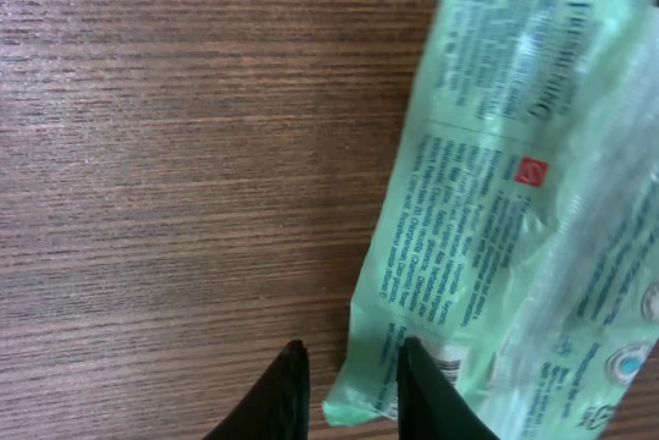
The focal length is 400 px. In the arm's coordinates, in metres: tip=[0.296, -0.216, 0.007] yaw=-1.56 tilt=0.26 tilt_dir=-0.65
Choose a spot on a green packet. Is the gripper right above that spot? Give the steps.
Green packet: at (568, 179)
Going straight down, the gripper lands at: (344, 332)
Offset right in the image ≈ 0.052 m
Offset up in the image ≈ 0.043 m
Image right, in the arm's axes = (cos(yaw), sin(yaw)) = (cos(-1.56), sin(-1.56)) = (0.011, -1.000)
Image up, in the arm's axes = (-sin(yaw), cos(yaw)) = (1.000, 0.011)
Move = offset right · image right + offset up · image up = 0.052 · (0.011, -1.000) + 0.043 · (1.000, 0.011) = (0.044, -0.052) m
Target = tip + move = (0.296, -0.216) + (0.044, -0.052) = (0.340, -0.268) m
Distance to move = √(0.044² + (-0.052)²) = 0.068 m
Lined up (within 0.02 m)? 0.068 ≥ 0.02, so no
